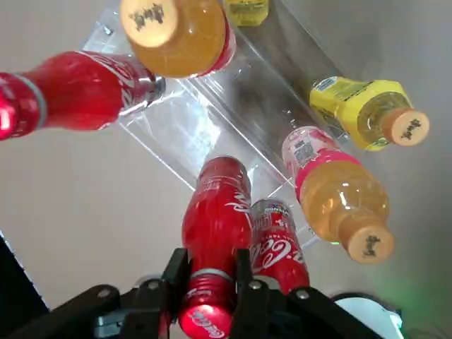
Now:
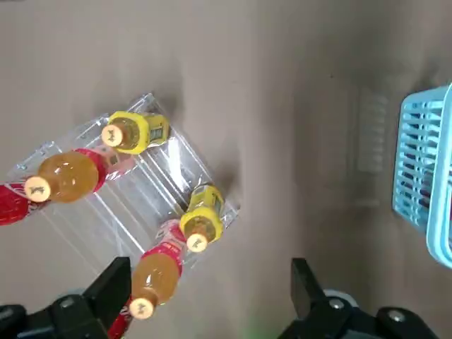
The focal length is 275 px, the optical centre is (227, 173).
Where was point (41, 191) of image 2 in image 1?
[157, 18]
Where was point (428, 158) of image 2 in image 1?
out of view
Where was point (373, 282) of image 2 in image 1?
out of view
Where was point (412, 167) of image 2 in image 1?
out of view
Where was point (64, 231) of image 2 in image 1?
[142, 175]
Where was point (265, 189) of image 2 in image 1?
[419, 70]
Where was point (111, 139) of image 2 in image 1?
out of view
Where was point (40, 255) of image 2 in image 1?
[119, 209]
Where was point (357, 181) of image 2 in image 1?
out of view
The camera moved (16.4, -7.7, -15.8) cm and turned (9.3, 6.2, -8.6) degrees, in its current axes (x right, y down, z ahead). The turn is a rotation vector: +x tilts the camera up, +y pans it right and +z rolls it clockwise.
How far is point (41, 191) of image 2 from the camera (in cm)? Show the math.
Match in image 1: (157, 18)
Lens distortion: small
Corrected for the turn = (157, 18) rotated by (-9.3, -6.2, 8.6) degrees = (151, 59)
Disparity in y = 59 - 191 = -132 px
Pixels from centre = 59 - 173 = -114 px
Depth = (focal length * move down - pixels from centre * move ahead) / disparity = (275 * (-7.7) - (-114) * (-15.8)) / (-132) = (-2117.5 - 1801.2) / (-132) = -3918.7 / (-132) = 29.7 cm
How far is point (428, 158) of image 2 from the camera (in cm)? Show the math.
Match in image 1: out of view, so can't triangulate
Depth by eye ≈ 47.3 cm
